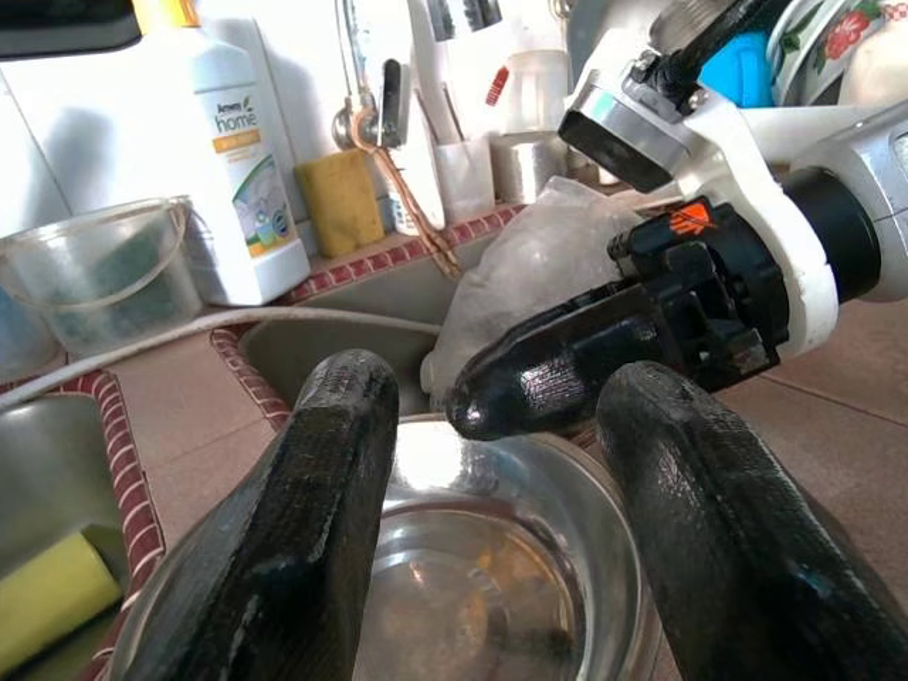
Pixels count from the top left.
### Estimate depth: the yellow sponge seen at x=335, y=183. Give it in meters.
0.541 m

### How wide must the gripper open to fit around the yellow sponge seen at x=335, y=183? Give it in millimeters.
67 mm

